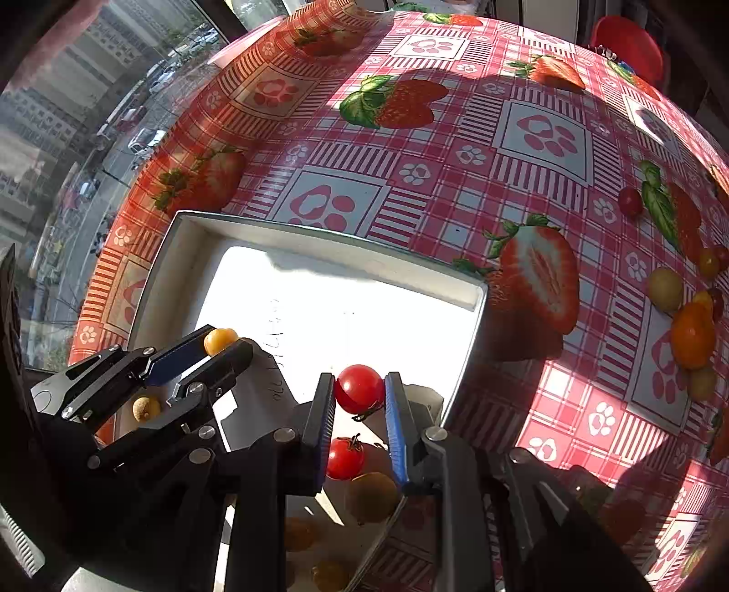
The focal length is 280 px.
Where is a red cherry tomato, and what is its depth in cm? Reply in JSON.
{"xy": [358, 389], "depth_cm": 11.4}
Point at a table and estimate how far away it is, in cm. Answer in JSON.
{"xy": [537, 136], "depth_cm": 13.8}
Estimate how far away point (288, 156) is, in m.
0.195
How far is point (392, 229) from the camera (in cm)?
15.5
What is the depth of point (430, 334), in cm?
13.3
